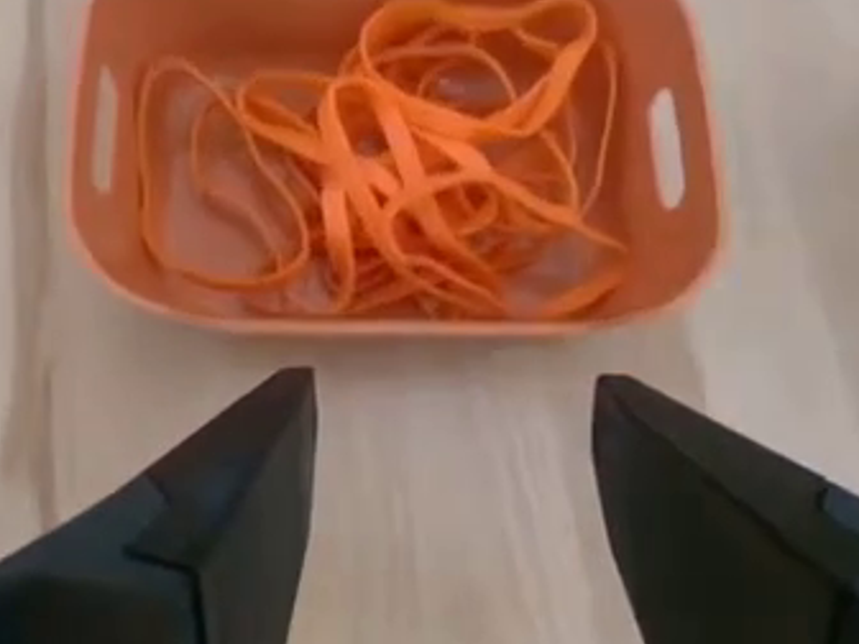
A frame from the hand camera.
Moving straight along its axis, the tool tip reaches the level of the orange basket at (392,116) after 12.4 centimetres.
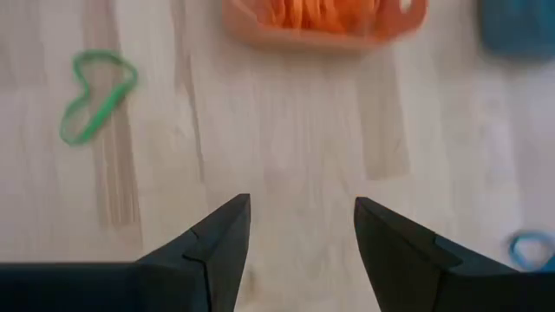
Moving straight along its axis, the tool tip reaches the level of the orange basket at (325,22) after 14.4 centimetres.
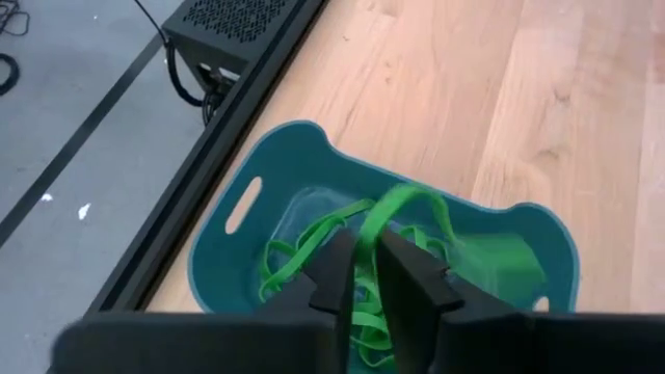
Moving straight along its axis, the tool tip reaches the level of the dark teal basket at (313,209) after 9.5 centimetres.
